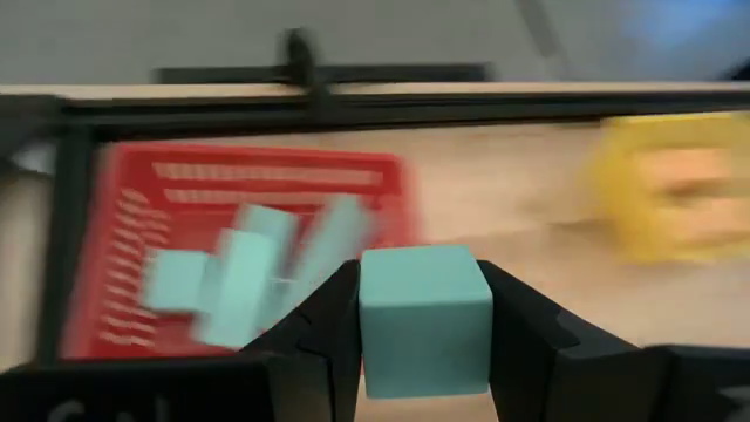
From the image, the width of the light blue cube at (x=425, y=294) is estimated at 2.9 centimeters.
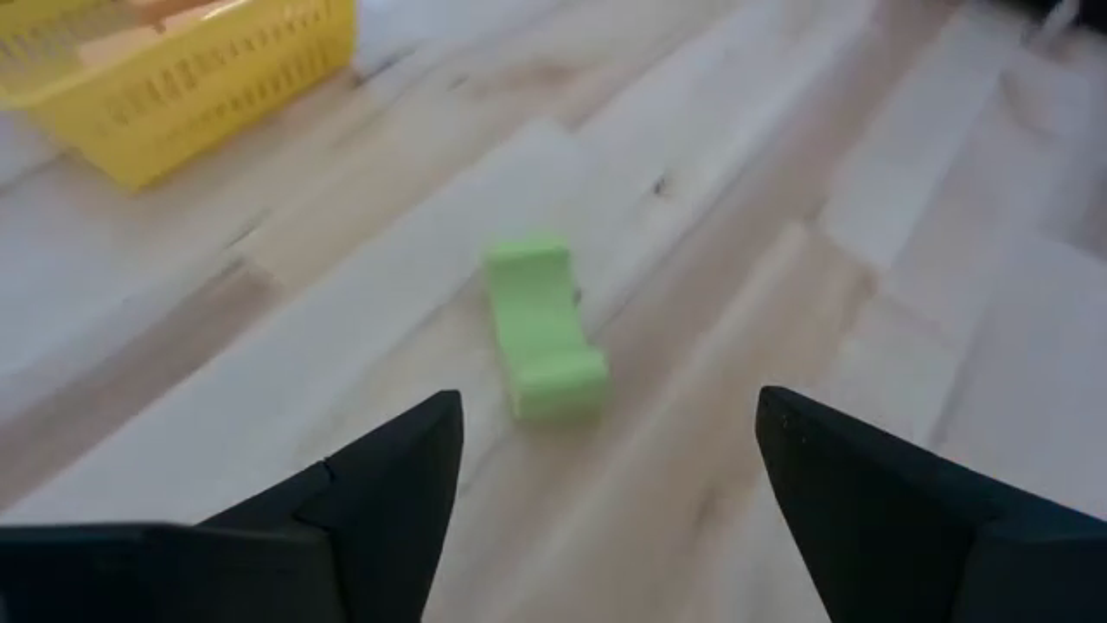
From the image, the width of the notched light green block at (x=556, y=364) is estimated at 3.1 centimeters.
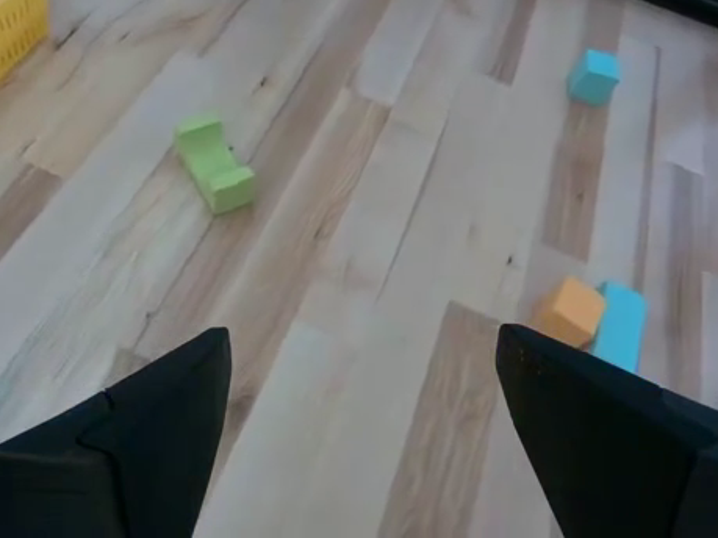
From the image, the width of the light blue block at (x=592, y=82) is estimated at 3.5 centimeters.
